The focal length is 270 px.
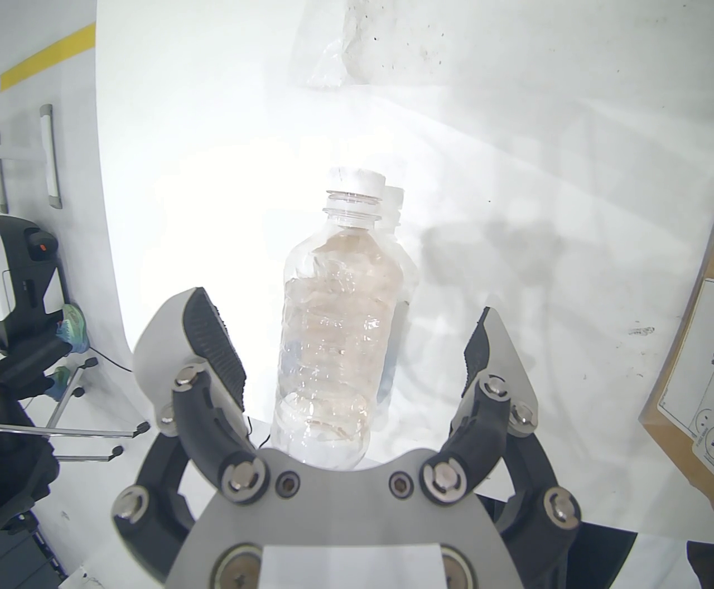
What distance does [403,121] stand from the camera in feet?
0.495

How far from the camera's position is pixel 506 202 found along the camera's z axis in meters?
0.145

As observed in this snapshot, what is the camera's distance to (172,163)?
20.8 cm

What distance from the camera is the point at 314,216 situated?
0.600 feet

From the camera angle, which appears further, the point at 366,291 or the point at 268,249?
the point at 268,249

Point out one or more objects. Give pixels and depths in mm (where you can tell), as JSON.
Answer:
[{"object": "crumpled plastic bag", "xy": [362, 45], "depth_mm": 146}, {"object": "clear plastic bottle", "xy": [334, 279]}, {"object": "white table", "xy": [530, 139], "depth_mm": 134}]

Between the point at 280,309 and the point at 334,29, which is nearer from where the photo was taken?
the point at 334,29

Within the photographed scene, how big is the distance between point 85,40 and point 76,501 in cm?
323.9

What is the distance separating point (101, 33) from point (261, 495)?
0.362 m

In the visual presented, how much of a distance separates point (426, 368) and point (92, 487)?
289.0 cm

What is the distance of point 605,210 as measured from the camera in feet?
0.430

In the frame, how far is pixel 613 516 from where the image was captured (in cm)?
16.8

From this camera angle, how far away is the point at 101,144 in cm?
22.9

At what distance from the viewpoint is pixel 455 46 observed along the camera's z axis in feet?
0.436

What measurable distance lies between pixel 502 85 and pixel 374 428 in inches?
9.38

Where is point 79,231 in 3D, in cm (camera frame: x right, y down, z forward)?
(-125.1, -31.0, 116.8)

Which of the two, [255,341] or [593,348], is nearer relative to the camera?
[593,348]

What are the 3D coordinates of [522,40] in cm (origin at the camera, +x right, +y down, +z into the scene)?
(8.9, -13.1, 12.3)
